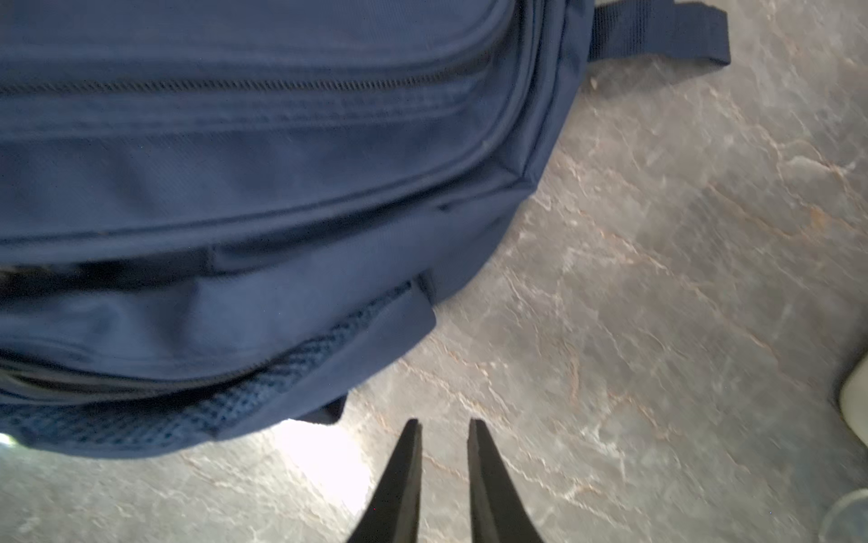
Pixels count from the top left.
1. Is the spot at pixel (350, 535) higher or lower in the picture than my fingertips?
Lower
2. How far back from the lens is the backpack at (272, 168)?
~8.7 centimeters
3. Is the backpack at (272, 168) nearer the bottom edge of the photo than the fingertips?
No
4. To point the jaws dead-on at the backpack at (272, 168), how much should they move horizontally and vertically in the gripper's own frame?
Left 4.8 centimeters / up 7.2 centimeters
